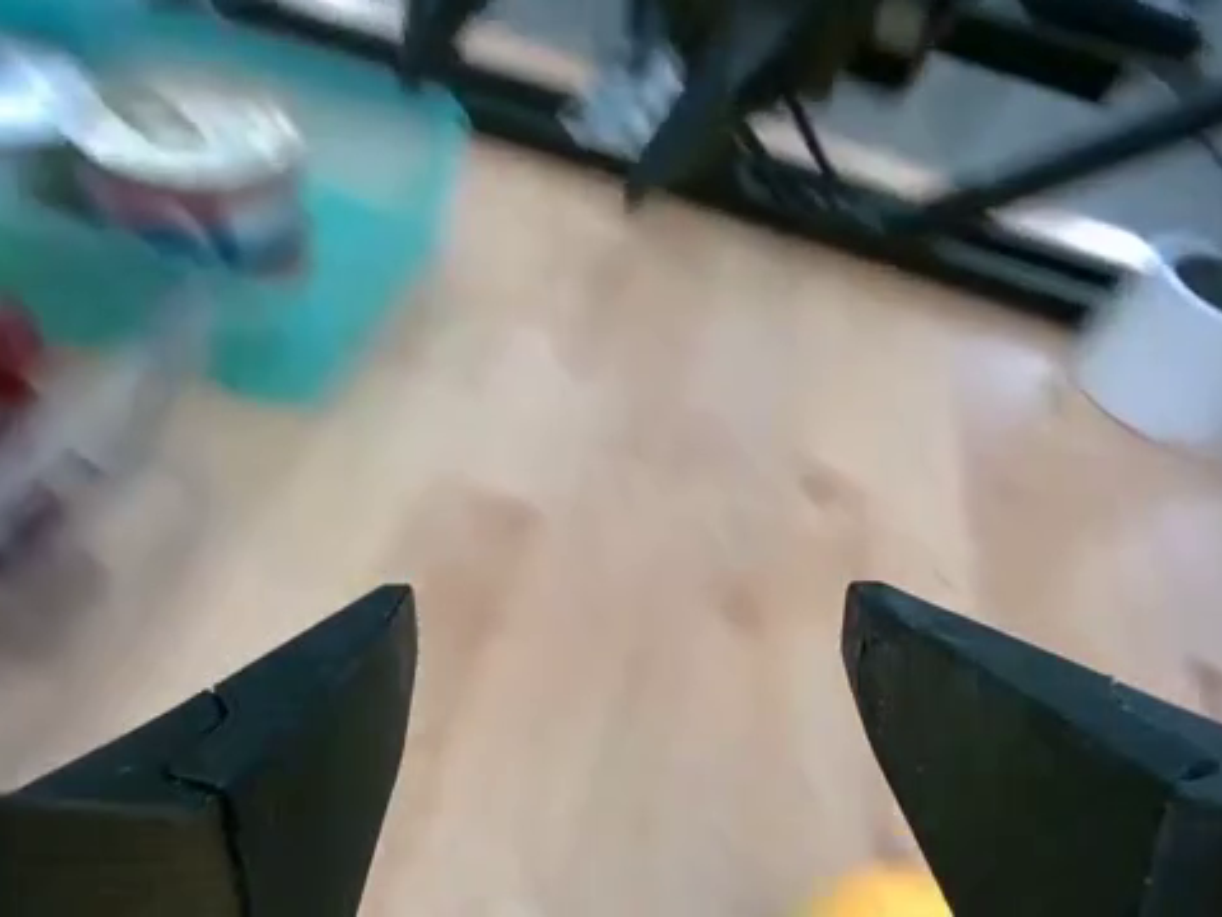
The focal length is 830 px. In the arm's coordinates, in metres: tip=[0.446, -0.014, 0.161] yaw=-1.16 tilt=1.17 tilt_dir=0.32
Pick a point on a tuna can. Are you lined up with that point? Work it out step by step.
Tuna can: pixel (187, 141)
Where the gripper would land, going straight down: below the image
Error right in the image ~ -0.139 m
Error up in the image ~ 0.242 m
Image right, in the arm's axes = (cos(yaw), sin(yaw)) = (cos(-1.16), sin(-1.16)) = (0.399, -0.917)
Image up, in the arm's axes = (-sin(yaw), cos(yaw)) = (0.917, 0.399)
Move = error right * image right + error up * image up = -0.139 * (0.399, -0.917) + 0.242 * (0.917, 0.399) = (0.166, 0.224) m
Goal = tip + move = (0.446, -0.014) + (0.166, 0.224) = (0.612, 0.210) m
Distance to move = sqrt(0.166**2 + 0.224**2) = 0.279 m
Lined up (within 0.02 m)? 0.279 >= 0.02, so no
